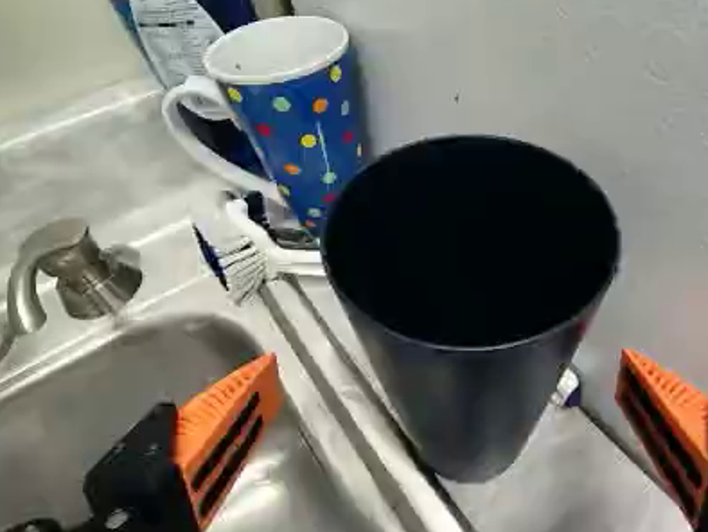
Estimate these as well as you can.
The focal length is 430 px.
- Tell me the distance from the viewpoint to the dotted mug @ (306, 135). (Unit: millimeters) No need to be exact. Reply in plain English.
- 286 mm, roughly.
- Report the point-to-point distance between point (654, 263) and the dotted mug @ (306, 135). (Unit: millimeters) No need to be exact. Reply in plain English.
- roughly 217 mm
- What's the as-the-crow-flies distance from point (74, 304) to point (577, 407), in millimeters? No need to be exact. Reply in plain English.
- Around 362 mm, point to point.
